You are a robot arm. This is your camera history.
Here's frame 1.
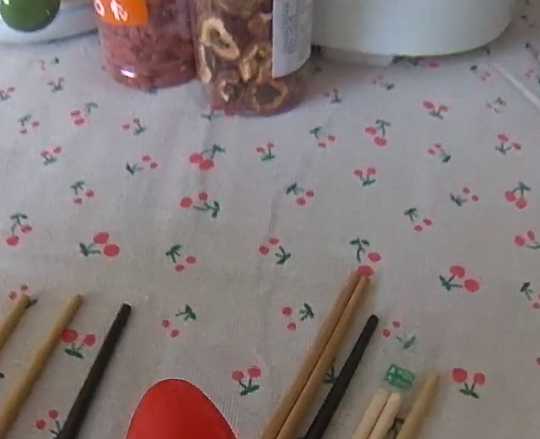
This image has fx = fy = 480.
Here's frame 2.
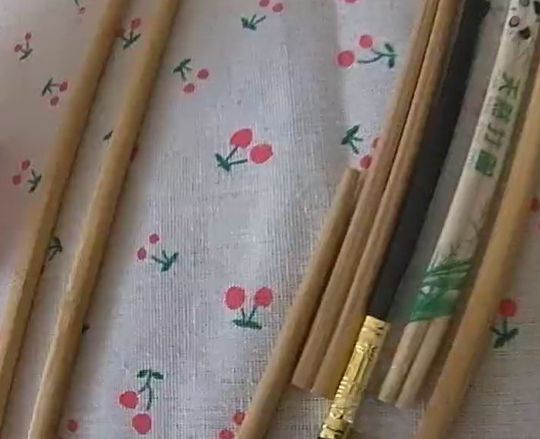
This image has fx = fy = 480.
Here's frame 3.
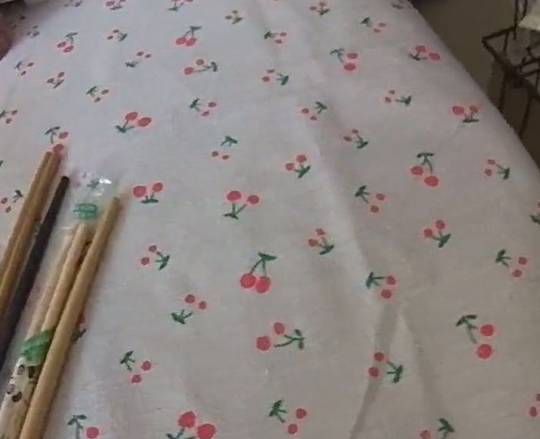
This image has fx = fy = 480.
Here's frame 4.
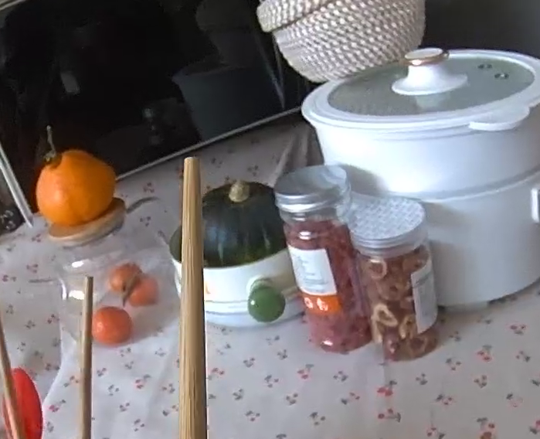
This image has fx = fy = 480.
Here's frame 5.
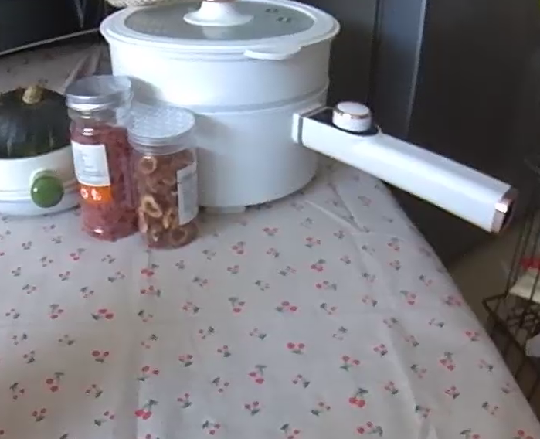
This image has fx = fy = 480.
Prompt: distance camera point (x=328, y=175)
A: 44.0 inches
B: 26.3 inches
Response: B: 26.3 inches

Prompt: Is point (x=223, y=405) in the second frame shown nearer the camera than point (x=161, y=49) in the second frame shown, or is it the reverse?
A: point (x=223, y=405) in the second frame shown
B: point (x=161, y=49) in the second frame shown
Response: A: point (x=223, y=405) in the second frame shown

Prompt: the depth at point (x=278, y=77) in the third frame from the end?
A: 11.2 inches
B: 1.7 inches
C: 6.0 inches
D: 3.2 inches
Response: A: 11.2 inches

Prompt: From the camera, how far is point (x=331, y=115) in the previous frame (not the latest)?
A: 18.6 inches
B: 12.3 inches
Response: A: 18.6 inches

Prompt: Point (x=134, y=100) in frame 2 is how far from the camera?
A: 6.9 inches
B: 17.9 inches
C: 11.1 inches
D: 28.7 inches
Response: A: 6.9 inches

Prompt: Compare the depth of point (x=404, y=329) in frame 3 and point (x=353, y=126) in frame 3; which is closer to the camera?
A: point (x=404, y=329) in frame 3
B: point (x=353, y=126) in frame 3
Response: A: point (x=404, y=329) in frame 3

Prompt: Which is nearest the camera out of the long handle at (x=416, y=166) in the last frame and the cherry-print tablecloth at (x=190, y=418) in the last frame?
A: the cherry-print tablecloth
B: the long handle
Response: A: the cherry-print tablecloth

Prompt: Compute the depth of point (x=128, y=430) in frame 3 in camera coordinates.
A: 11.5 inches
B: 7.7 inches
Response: B: 7.7 inches

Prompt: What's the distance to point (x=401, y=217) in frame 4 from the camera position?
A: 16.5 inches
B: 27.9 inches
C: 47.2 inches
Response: A: 16.5 inches

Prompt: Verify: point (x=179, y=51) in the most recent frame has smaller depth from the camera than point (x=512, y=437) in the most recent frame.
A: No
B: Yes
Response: A: No

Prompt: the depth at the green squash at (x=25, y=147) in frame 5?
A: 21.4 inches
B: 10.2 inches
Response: A: 21.4 inches

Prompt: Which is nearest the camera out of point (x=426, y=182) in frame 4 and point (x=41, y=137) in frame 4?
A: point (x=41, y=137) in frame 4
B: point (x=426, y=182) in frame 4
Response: B: point (x=426, y=182) in frame 4

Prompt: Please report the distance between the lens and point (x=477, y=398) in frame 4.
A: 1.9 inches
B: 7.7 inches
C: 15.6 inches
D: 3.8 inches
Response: C: 15.6 inches

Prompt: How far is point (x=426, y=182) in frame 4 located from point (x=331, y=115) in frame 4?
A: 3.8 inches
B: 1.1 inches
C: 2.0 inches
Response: A: 3.8 inches

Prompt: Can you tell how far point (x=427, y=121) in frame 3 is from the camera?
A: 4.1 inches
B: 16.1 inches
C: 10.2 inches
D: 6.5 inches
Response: C: 10.2 inches

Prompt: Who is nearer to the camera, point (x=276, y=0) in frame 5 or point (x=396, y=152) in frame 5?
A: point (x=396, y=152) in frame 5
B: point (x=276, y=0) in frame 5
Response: A: point (x=396, y=152) in frame 5

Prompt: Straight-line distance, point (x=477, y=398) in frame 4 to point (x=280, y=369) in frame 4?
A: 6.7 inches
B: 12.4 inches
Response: A: 6.7 inches

